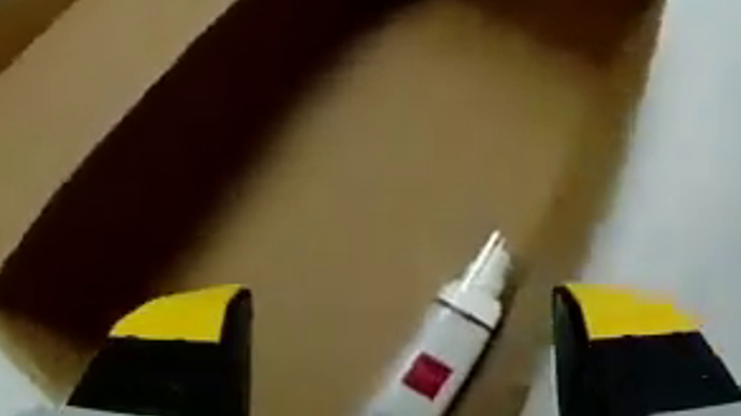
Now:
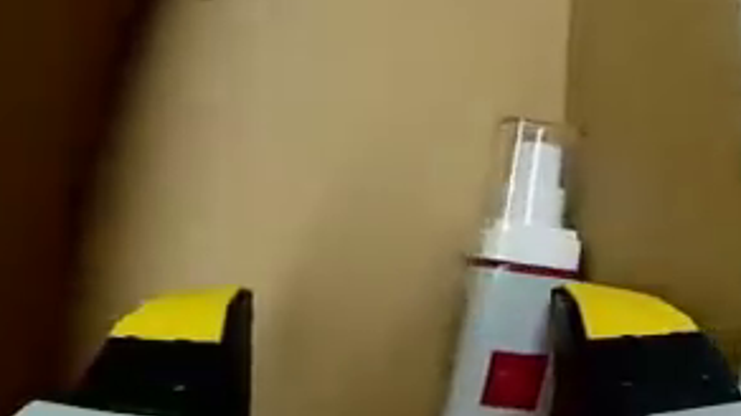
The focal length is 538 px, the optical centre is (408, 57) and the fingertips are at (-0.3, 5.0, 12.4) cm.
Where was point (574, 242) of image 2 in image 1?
[497, 310]
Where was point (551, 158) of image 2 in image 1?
[503, 259]
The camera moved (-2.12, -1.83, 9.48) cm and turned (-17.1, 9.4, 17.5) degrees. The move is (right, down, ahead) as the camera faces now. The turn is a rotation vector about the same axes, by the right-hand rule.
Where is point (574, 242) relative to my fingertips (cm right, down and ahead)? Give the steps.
In image 1: (497, 310)
Lens distortion: too large to triangulate
Depth by eye ≈ 13.0 cm
Right of the camera ≈ 4.4 cm
Down from the camera ≈ 4.8 cm
From the fingertips = (right, down, depth) - fingertips = (4.4, 4.8, 13.0) - (-0.3, 5.0, 12.4) = (4.7, -0.2, 0.6) cm
Between the fingers? maybe
